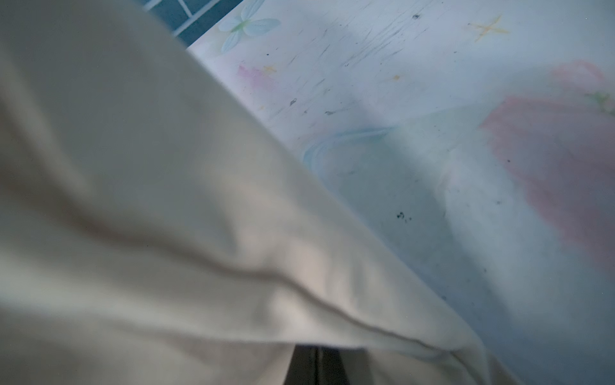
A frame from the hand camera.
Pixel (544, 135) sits 0.13 m from the camera.
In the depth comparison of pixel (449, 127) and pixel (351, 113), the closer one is pixel (449, 127).
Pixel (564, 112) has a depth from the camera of 0.13 m.
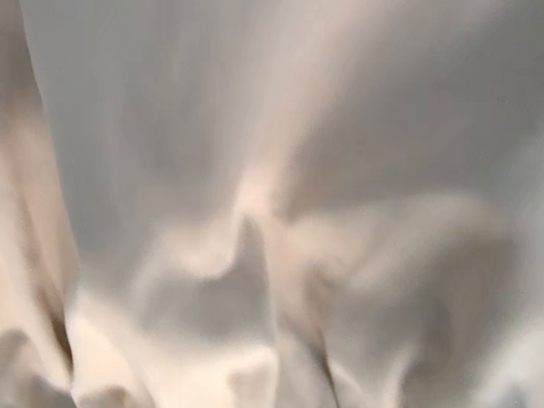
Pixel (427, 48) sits 0.17 m from the camera.
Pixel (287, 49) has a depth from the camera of 0.15 m.
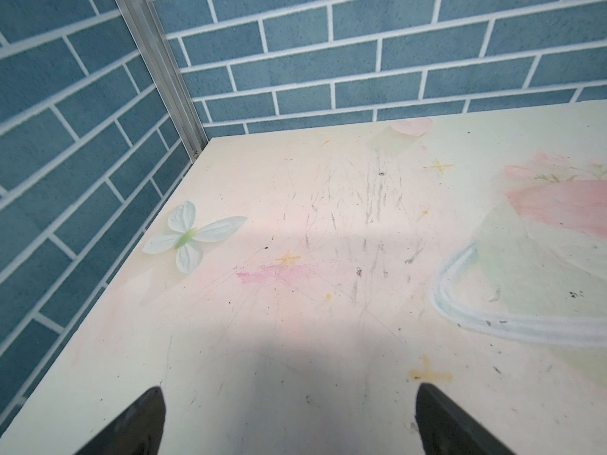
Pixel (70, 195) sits 0.28 m from the camera.
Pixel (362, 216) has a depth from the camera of 0.26 m.
